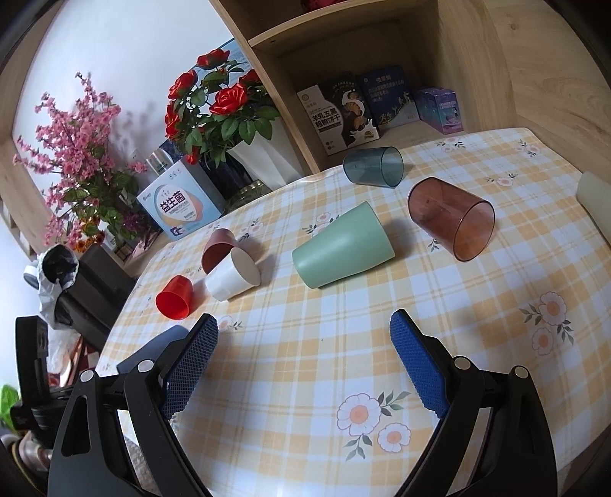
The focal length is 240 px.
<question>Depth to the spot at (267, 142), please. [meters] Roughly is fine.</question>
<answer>0.48</answer>
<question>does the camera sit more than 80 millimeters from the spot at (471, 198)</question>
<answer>Yep.</answer>
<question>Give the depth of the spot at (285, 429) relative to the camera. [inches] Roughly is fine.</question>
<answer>7</answer>
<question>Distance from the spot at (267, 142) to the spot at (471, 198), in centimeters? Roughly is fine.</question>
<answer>43</answer>
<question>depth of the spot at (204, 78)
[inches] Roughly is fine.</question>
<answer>14</answer>
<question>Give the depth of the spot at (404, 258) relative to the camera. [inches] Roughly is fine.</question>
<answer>10</answer>
